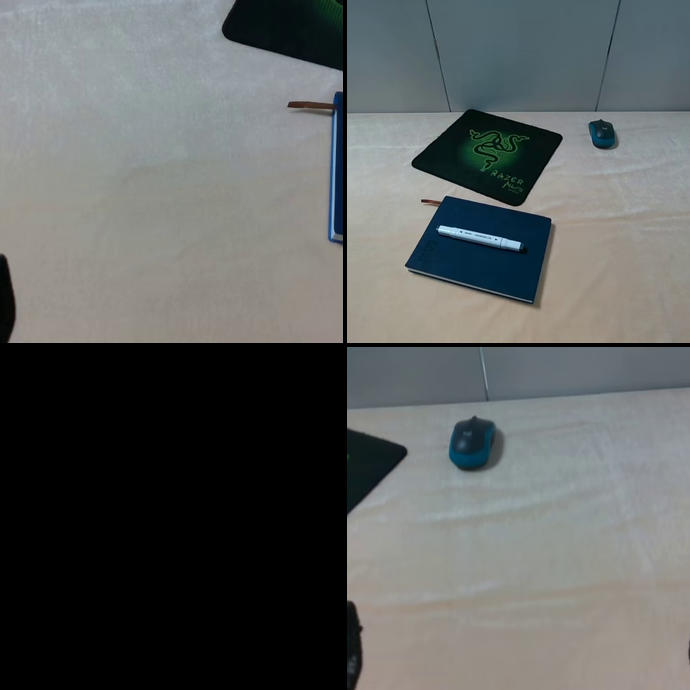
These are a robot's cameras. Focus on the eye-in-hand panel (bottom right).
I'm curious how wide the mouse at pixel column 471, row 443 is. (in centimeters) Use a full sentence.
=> The span of the mouse at pixel column 471, row 443 from edge to edge is 5.5 centimeters.
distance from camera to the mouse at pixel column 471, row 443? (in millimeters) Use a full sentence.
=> From the lens, the mouse at pixel column 471, row 443 is about 550 millimeters away.
